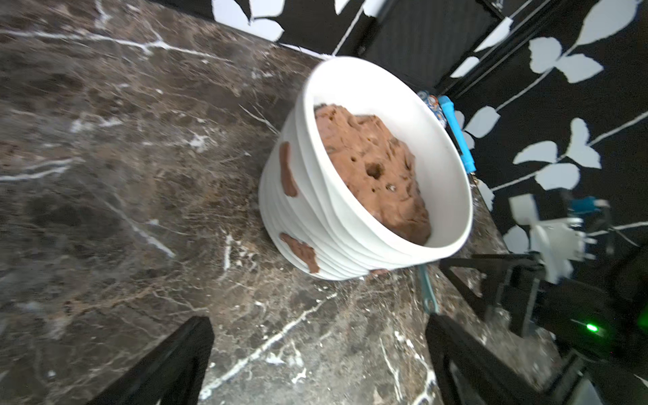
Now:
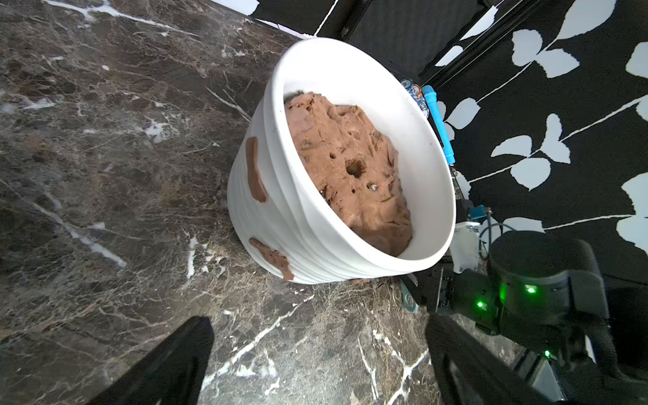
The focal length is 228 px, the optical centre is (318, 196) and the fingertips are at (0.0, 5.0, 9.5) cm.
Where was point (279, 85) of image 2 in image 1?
[309, 97]
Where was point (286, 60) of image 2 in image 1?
[315, 78]
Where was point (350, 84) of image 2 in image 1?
[369, 96]
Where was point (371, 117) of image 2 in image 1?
[388, 125]
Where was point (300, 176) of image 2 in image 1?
[329, 172]
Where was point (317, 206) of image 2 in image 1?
[344, 197]
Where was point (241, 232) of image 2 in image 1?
[272, 229]
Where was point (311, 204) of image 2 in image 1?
[339, 196]
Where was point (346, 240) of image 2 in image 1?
[371, 228]
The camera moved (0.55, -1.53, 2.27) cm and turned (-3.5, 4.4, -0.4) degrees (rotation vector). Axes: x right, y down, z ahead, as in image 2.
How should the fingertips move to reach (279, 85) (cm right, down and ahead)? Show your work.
Same point in image 1: (309, 97)
Lens distortion: small
Corrected for the turn = (309, 97) rotated by (3.5, -4.4, 0.4) degrees = (292, 79)
Parallax in x = 292 - 279 = 13 px
Pixels from centre = 292 - 318 = -26 px
Depth = (focal length * move right - pixels from centre * move ahead) / parallax = (228 * 0.55 - (-26) * 2.27) / 13 = (125.4 - (-59.02)) / 13 = 184.42 / 13 = 14.2 cm
Right of the camera ~ -2.5 cm
Down from the camera ~ -6.5 cm
Offset = (right, down, depth) - fingertips = (-2.5, -6.5, 14.2) - (0.0, 5.0, 9.5) = (-2.5, -11.5, 4.7) cm
Between the fingers? no
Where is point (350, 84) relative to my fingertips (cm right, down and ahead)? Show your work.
Same point in image 1: (369, 96)
Lens distortion: small
Corrected for the turn = (369, 96) rotated by (3.5, -4.4, 0.4) degrees = (353, 81)
Parallax in x = 353 - 350 = 3 px, too small to triangulate
Estimated depth ~ 24.4 cm
Right of the camera ~ 3.4 cm
Down from the camera ~ -11.3 cm
Offset = (right, down, depth) - fingertips = (3.4, -11.3, 24.4) - (0.0, 5.0, 9.5) = (3.4, -16.3, 14.9) cm
Between the fingers? no
